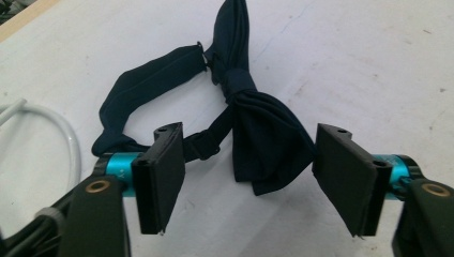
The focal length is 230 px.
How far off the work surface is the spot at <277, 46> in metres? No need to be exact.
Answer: 0.00
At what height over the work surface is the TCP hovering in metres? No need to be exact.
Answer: 0.02
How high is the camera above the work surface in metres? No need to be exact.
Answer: 0.13
